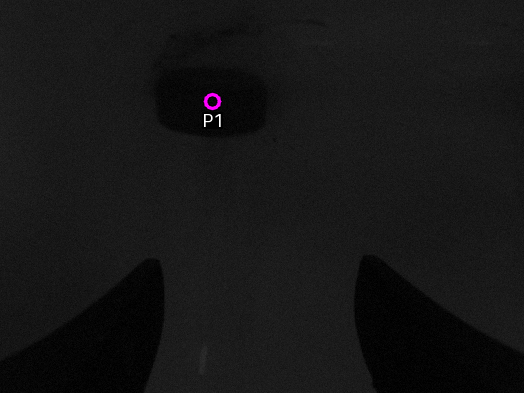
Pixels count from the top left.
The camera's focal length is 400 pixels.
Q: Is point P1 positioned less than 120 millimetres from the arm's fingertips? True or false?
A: true
